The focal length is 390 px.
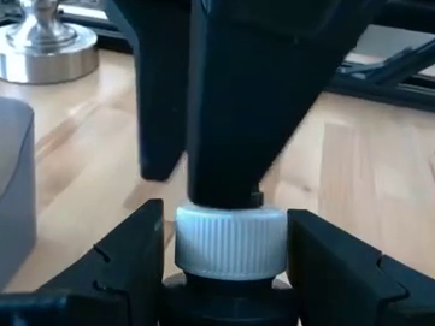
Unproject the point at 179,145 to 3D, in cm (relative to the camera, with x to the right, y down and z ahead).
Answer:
(-1.6, -0.7, 15.6)

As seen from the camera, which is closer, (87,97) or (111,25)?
(87,97)

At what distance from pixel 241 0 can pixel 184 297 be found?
62 mm

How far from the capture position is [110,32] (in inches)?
20.80

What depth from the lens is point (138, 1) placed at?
157 millimetres

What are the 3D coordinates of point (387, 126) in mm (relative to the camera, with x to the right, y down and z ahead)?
(176, -38, 413)

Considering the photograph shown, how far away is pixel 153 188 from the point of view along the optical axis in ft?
0.963

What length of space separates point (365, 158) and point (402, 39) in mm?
459

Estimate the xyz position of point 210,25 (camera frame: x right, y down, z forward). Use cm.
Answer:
(-0.1, -2.5, 7.0)

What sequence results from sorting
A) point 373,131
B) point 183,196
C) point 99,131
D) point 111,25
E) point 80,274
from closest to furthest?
point 80,274 < point 183,196 < point 99,131 < point 373,131 < point 111,25

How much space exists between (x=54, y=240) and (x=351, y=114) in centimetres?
32.8

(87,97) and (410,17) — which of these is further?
(410,17)

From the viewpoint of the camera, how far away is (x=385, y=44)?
0.715 metres

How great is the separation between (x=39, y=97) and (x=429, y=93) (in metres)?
0.425

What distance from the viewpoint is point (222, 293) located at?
8.7cm

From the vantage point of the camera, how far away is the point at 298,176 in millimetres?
326

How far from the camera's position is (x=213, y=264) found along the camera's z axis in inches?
3.34

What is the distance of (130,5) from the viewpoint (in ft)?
0.511

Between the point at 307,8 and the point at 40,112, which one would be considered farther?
the point at 40,112

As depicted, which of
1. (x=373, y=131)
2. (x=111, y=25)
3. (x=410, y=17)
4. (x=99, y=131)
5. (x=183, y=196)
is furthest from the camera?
(x=410, y=17)

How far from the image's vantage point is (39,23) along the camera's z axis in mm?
431

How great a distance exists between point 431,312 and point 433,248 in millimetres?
252
